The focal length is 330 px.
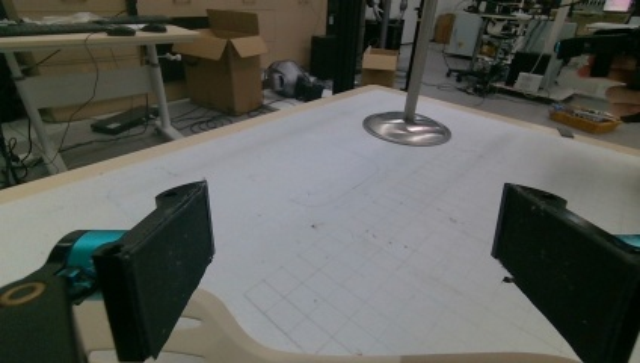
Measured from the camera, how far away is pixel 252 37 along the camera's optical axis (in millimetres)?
2143

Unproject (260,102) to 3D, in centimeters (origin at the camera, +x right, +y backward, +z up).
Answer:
(-44.4, -243.5, 58.9)

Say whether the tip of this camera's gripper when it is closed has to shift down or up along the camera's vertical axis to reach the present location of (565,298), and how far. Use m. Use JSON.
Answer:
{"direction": "down", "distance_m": 0.017}

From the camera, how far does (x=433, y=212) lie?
352 millimetres

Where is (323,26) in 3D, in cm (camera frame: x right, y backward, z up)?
(3.7, -333.8, 158.1)

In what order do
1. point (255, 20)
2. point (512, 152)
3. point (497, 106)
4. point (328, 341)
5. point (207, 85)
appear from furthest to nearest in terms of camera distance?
point (497, 106)
point (207, 85)
point (255, 20)
point (512, 152)
point (328, 341)

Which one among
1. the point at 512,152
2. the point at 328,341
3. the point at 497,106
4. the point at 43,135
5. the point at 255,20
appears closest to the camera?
the point at 328,341

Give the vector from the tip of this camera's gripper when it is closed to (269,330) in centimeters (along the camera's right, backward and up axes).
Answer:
(-4.4, -10.9, -9.4)

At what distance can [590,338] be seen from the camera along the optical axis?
6.2 centimetres

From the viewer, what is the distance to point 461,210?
358 millimetres

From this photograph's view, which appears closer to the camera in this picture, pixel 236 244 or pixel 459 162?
pixel 236 244

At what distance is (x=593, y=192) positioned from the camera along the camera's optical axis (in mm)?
408

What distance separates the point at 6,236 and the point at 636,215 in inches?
25.18

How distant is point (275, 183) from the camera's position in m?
0.388

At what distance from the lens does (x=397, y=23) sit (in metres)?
3.170

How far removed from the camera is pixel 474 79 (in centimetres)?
339.0

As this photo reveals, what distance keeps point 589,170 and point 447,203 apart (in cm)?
25.9

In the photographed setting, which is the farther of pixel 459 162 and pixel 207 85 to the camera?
pixel 207 85

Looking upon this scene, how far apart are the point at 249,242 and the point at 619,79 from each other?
1.642 feet

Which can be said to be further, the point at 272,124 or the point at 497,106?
the point at 497,106

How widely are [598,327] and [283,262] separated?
0.236 metres

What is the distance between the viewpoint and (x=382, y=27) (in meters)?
3.033

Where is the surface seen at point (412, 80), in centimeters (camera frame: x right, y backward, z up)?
(15.1, -53.2, 16.3)

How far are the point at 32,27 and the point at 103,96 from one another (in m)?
0.372

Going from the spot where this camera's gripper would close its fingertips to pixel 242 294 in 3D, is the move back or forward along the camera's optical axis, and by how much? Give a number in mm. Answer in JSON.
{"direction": "forward", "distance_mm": 134}

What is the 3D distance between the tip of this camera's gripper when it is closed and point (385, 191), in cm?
28.0

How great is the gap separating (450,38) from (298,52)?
6.032 ft
